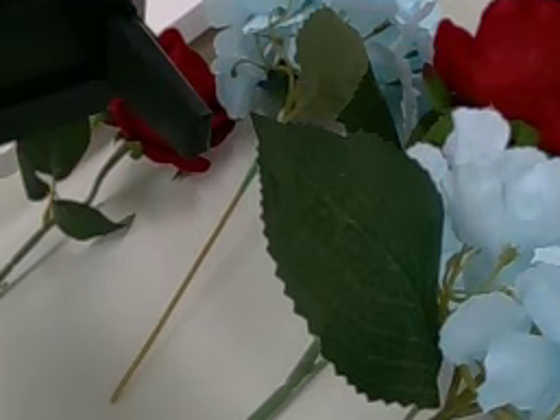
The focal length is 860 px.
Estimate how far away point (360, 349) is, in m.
0.259
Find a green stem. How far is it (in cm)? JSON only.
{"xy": [297, 379], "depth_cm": 39.2}
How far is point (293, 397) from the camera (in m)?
0.389
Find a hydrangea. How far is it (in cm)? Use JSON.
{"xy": [258, 16], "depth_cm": 49.8}
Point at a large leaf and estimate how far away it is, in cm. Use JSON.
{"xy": [360, 242], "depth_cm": 27.2}
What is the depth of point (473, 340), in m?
0.239
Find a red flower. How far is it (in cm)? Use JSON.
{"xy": [545, 64], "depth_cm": 37.4}
